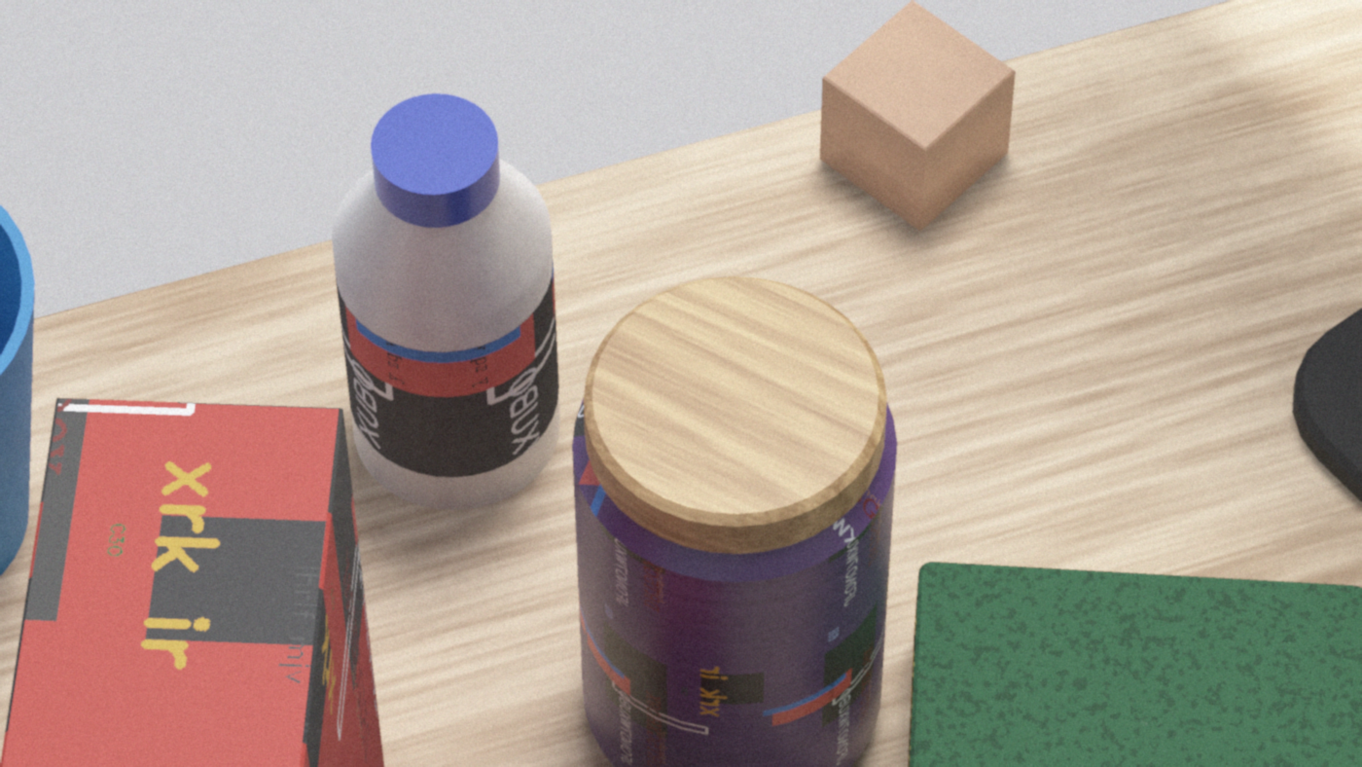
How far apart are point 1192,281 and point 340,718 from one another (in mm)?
309

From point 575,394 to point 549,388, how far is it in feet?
0.12

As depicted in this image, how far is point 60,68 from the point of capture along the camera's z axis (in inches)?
83.08

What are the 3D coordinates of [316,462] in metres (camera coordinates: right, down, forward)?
(-0.076, 0.017, 0.937)

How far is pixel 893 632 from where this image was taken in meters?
1.11

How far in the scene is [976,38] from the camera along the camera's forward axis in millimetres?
2119

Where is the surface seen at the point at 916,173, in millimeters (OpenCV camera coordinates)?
(61, -54, 1160)

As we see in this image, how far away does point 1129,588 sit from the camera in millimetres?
1078

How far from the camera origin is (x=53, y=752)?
89.7cm

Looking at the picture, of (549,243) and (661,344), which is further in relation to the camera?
(549,243)

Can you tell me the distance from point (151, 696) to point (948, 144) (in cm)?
33.3

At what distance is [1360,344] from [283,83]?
1.03 m

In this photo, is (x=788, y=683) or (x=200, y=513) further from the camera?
(x=788, y=683)

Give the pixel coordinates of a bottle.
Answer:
(448, 310)

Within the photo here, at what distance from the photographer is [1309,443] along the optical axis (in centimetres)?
113.5

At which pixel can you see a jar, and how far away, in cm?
(734, 530), 97.4 cm

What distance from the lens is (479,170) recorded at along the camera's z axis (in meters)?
1.04

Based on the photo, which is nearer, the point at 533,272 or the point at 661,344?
the point at 661,344

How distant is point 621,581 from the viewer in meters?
1.00
